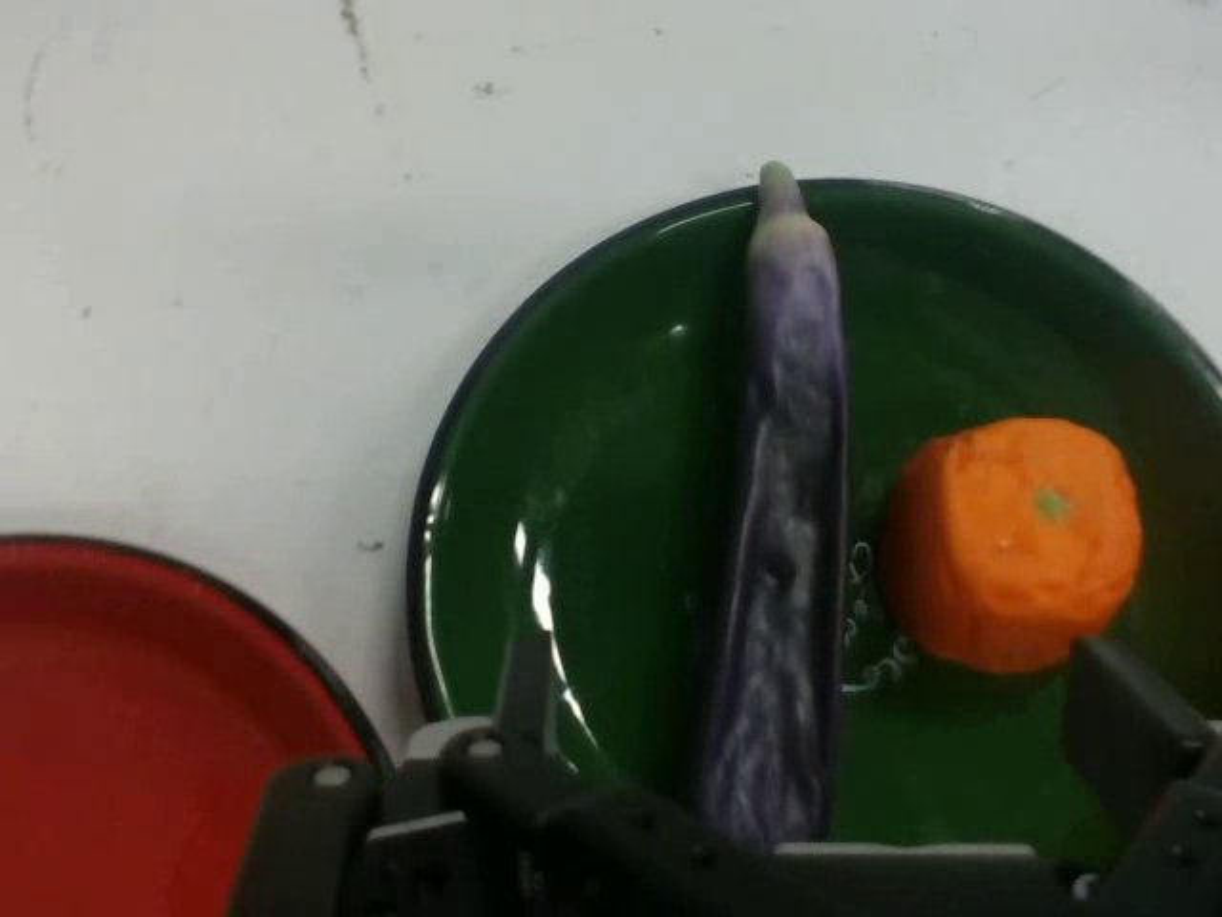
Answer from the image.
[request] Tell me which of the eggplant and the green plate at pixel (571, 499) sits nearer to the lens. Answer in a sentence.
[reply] Pretty sure it's the eggplant.
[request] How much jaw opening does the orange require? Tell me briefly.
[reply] The orange: about 6.3 centimeters.
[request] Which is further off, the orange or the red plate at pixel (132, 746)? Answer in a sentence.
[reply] That would be the red plate.
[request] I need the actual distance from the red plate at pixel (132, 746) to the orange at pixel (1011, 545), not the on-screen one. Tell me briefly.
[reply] Approximately 23.0 centimeters.
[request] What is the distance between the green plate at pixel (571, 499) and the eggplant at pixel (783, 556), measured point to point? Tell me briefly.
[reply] About 7.2 centimeters, straight-line.
